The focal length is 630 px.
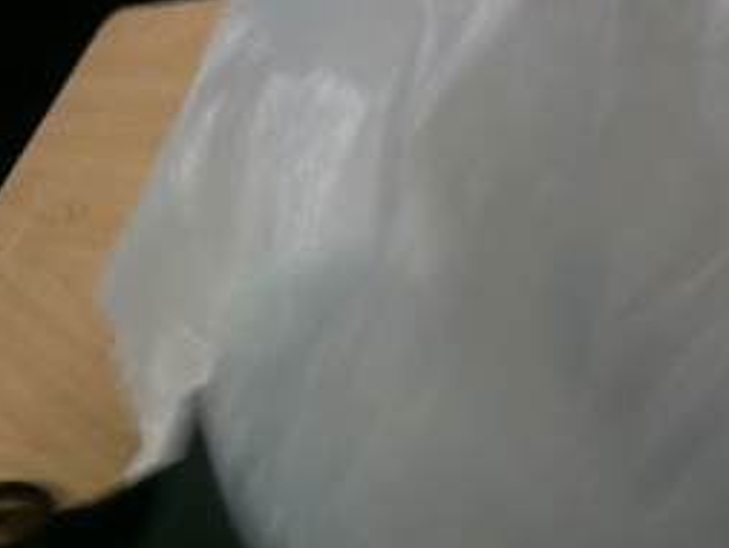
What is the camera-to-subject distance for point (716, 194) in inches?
8.58

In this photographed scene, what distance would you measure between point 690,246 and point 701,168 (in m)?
0.03

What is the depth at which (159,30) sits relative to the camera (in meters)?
0.53

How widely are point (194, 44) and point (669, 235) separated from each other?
38.7 cm

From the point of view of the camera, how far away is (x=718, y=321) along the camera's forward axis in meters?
0.20

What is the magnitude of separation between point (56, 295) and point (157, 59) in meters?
0.21

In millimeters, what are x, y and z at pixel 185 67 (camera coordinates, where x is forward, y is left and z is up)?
(472, 134, 155)

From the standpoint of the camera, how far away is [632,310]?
21.7 cm

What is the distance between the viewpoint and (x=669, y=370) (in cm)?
20.2

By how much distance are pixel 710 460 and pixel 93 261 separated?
0.38 m

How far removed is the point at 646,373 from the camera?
8.08 inches

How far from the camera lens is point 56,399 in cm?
38.0

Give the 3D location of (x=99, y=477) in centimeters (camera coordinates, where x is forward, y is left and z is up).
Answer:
(32.8, 13.8, -10.6)

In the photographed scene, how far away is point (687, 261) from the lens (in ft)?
0.70

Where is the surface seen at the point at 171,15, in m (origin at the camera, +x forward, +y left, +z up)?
(0.524, 0.161, 0.215)

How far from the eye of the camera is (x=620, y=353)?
212 millimetres

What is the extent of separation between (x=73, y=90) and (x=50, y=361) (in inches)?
11.25
